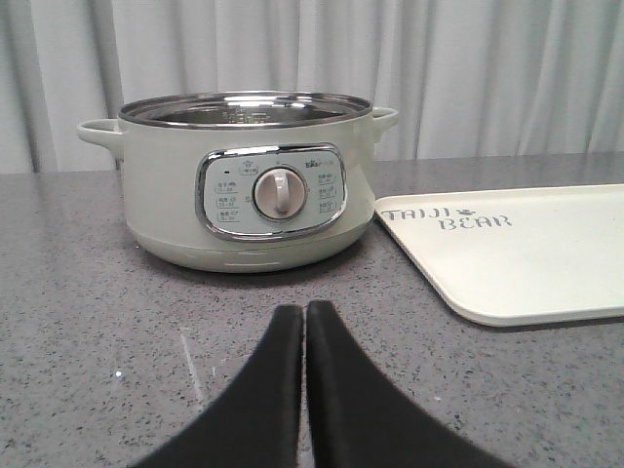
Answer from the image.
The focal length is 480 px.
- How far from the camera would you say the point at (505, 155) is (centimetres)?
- 85 cm
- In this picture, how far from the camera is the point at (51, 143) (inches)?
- 30 in
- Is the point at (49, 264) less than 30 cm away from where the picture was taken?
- nope
